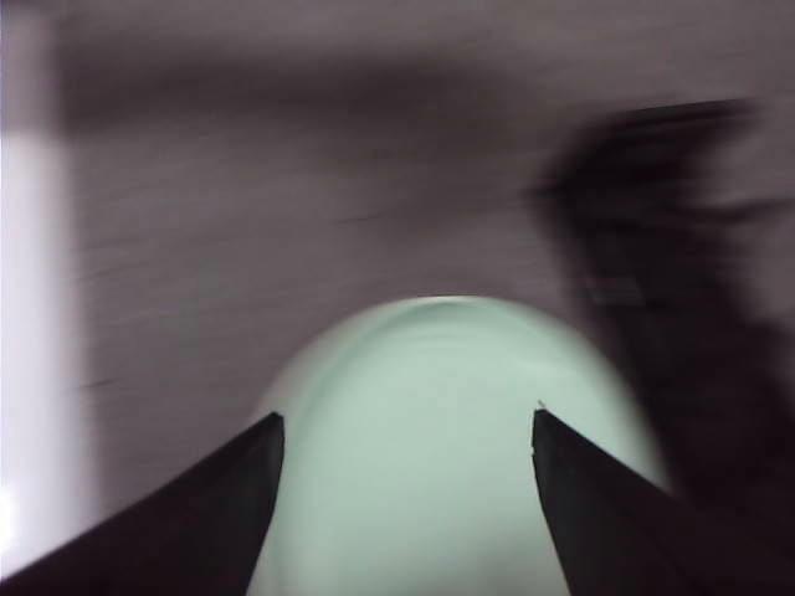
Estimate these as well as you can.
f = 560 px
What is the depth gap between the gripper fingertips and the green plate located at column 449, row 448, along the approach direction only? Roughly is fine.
14 centimetres
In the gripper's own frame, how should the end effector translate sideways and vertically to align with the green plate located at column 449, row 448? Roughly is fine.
2 centimetres to the right; 11 centimetres down
